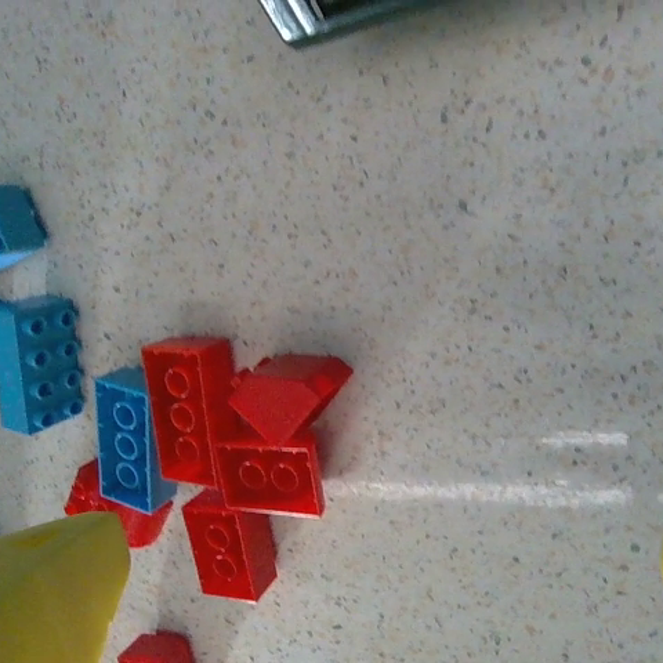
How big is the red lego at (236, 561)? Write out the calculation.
True size ≈ 5.1 cm
Edges: (220, 495), (246, 599)
Size in the image = √((246 − 220)² + (599 − 495)²) = 107 px
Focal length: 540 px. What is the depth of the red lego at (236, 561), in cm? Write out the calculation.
Depth = focal length × true size / size in the image = 540 × 5.1 / 107 = 25.7 cm
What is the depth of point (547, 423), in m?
0.20
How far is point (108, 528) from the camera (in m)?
0.09
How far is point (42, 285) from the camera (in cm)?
27.7
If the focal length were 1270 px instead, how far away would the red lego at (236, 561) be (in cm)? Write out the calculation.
Depth = focal length × true size / size in the image = 1270 × 5.1 / 107 = 60.5 cm
